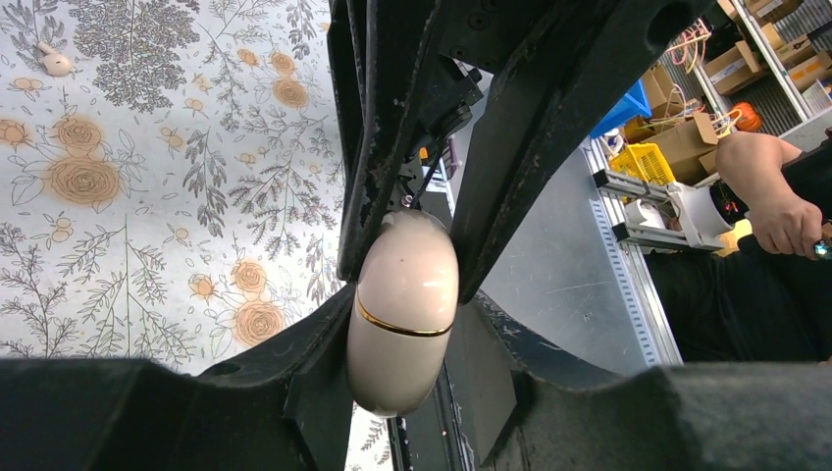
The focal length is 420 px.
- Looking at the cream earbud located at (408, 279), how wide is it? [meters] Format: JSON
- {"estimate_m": 0.021}
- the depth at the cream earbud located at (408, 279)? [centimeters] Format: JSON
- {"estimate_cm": 8.7}
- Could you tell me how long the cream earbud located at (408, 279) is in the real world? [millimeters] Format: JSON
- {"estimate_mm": 48}
